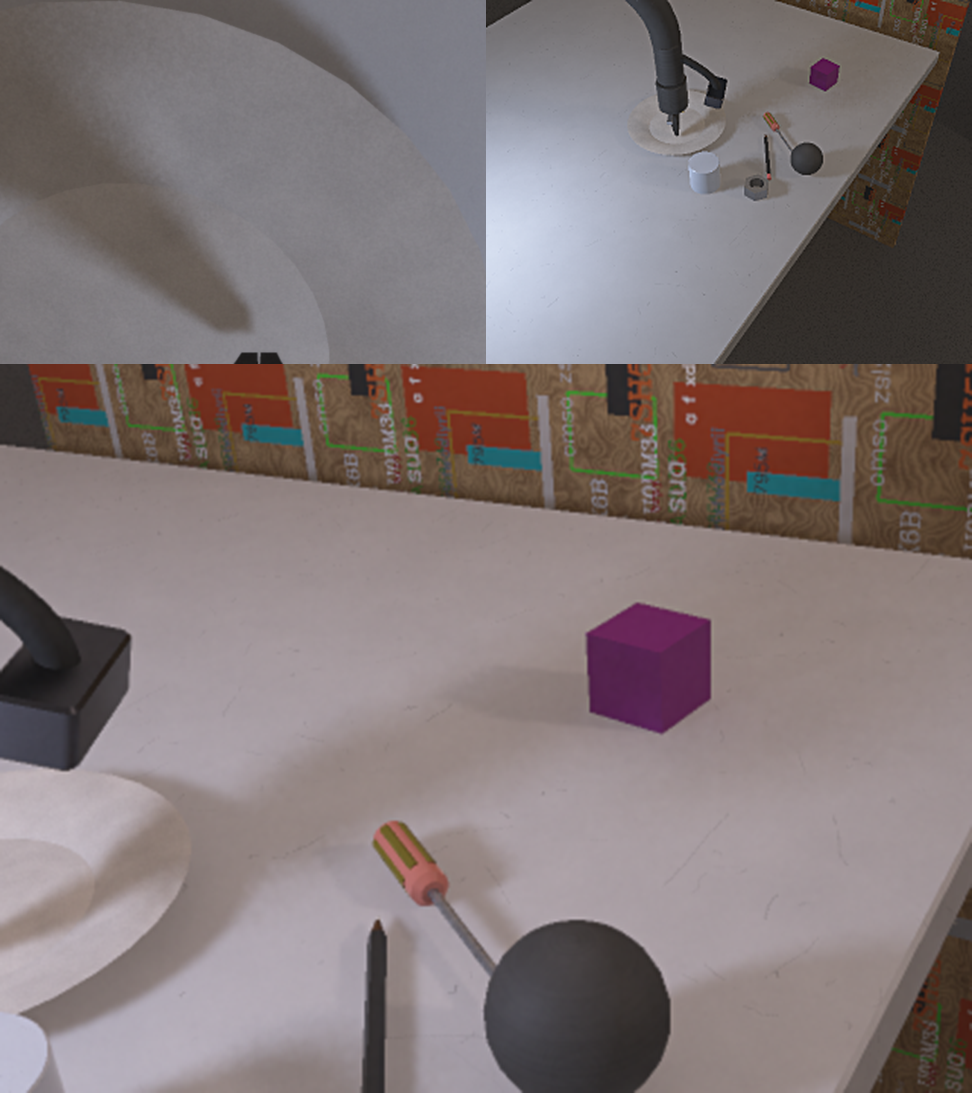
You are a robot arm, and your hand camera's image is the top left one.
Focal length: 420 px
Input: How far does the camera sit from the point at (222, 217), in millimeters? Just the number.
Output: 106
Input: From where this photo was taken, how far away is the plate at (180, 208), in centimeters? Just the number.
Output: 11
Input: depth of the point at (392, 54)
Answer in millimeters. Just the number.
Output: 97
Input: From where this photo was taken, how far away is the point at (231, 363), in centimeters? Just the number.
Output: 12
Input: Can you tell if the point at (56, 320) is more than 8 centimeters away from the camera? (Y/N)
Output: Y
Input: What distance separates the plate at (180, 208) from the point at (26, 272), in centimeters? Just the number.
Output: 5
